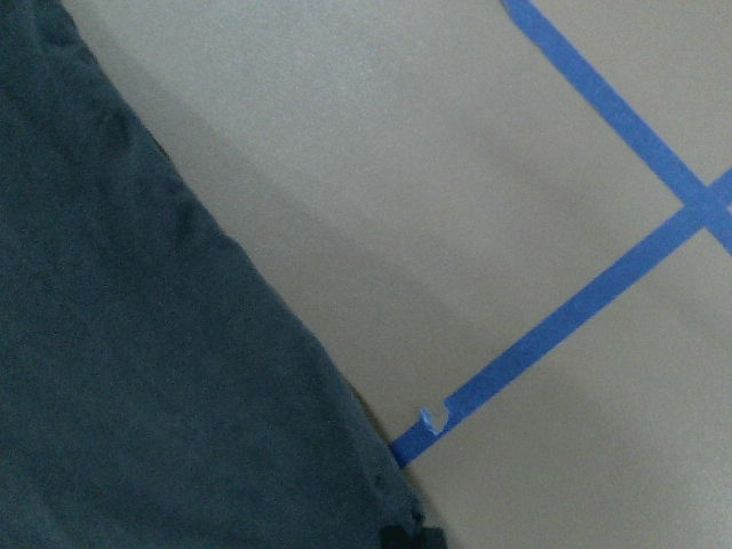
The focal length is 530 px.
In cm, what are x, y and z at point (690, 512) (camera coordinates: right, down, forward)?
(11.5, 8.6, 18.8)

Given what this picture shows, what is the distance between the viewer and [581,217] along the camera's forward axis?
0.199 metres

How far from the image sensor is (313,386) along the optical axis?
192mm

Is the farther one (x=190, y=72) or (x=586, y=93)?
(x=190, y=72)

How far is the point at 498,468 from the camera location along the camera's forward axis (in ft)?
0.645

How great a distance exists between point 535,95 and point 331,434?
149 millimetres

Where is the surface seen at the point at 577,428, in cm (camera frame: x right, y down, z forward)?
(7.7, 5.7, 19.4)

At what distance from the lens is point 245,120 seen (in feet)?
0.724

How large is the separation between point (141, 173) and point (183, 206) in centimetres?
2.1

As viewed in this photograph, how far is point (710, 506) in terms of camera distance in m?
0.187

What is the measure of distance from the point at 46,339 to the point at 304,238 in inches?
4.24

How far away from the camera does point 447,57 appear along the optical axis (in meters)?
0.210

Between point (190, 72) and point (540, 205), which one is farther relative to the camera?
point (190, 72)

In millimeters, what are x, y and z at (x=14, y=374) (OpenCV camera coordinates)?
(-137, 39, 204)

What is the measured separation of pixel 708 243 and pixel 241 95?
0.190m

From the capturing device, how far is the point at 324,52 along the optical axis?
0.218 metres

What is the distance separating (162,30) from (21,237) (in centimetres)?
10.5

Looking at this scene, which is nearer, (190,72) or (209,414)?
(209,414)

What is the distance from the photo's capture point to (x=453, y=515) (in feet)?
0.650

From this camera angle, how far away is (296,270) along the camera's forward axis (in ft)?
0.700

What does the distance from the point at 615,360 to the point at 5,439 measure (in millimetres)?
231
